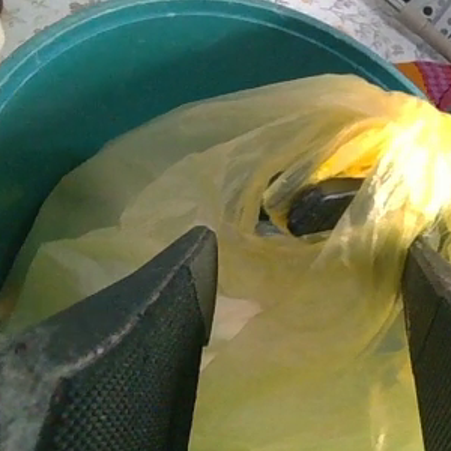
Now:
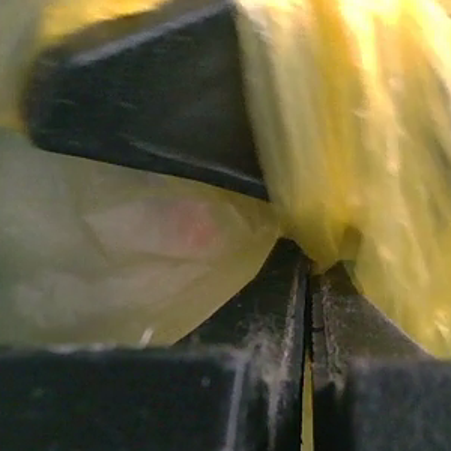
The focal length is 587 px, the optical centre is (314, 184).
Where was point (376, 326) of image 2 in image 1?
on the gripper
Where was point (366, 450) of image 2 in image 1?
on the gripper
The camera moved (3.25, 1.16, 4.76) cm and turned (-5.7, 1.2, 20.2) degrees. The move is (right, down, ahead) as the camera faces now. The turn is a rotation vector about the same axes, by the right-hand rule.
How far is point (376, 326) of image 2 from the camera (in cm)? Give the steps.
In image 1: it moves with the camera, so can't triangulate
Estimated depth ≈ 8.8 cm
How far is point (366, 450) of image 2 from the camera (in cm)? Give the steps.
In image 1: it moves with the camera, so can't triangulate
Estimated depth ≈ 3.4 cm
